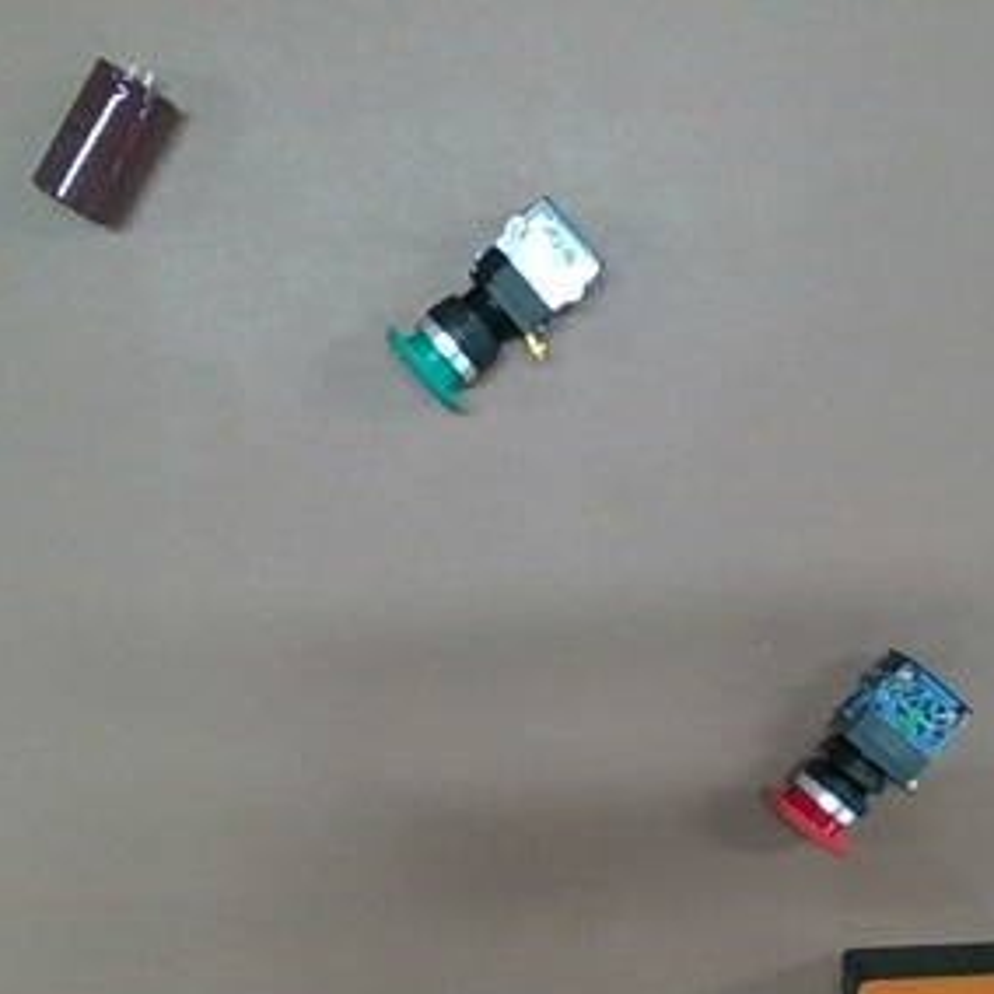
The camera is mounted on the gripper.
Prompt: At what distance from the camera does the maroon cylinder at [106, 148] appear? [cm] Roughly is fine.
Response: Around 48 cm.

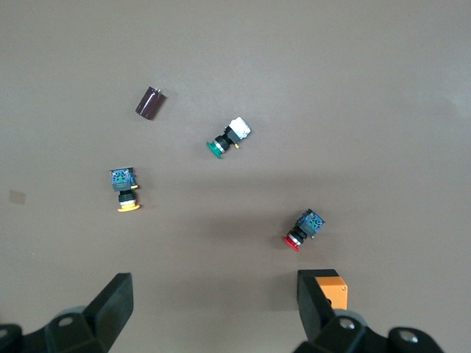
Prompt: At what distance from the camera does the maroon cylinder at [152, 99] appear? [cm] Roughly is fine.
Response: Around 49 cm.

